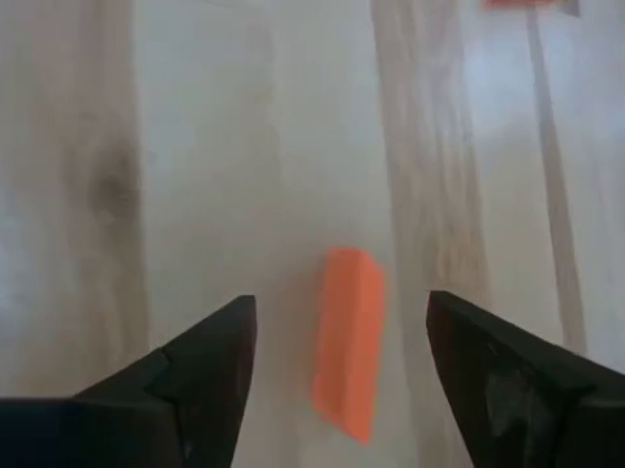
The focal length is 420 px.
**How far back from the lens is the surface at column 455, row 89? Reply in plain English.**
Maybe 181 mm.

**How far back from the lens is the surface at column 197, row 204? Reply in plain English.**
Maybe 130 mm.

**How far back from the lens is the orange stick located at column 353, row 341? Reply in plain English.**
Maybe 137 mm.

**How far back from the lens is the surface at column 236, row 103? Reply in plain English.**
Maybe 138 mm.

**How far back from the lens is the surface at column 460, row 59? Reply in plain English.**
Maybe 184 mm.

**How far back from the lens is the surface at column 564, row 103? Reply in plain English.**
Maybe 212 mm.

**Estimate how far from the lens the surface at column 621, row 98 is. Reply in plain English.**
Depth: 235 mm.

